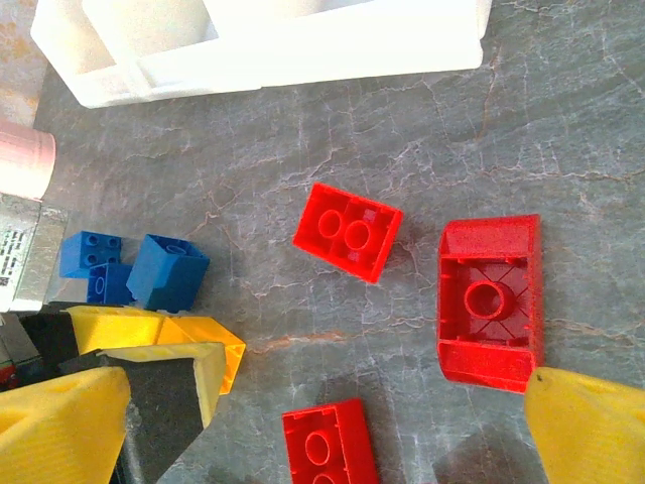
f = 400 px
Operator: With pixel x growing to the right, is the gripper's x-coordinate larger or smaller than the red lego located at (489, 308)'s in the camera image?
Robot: smaller
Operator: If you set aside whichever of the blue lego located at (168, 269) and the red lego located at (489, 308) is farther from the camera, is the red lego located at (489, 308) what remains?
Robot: yes
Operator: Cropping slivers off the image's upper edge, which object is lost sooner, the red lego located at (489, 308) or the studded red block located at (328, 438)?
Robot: the red lego
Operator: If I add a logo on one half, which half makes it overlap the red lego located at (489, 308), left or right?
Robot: right
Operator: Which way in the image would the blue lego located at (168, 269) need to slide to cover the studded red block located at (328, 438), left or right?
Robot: right
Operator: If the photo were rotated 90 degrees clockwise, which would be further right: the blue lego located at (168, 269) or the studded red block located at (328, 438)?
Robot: the blue lego
